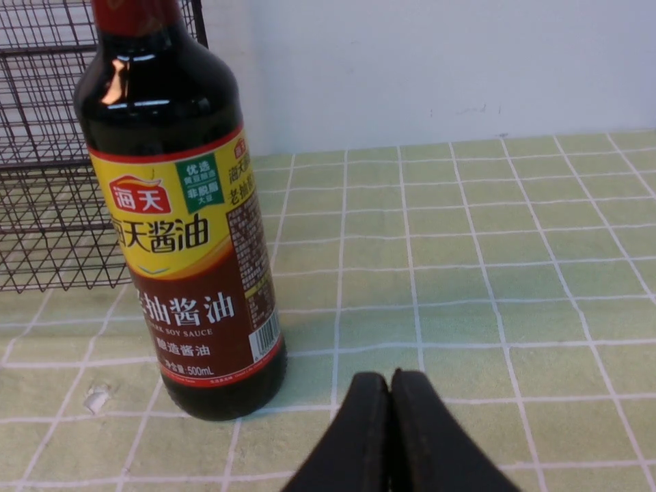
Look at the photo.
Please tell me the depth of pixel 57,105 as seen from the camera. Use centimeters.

56.9cm

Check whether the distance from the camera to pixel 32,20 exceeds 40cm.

yes

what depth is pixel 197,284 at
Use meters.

0.254m

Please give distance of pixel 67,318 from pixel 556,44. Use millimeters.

445mm

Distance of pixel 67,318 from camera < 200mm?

no

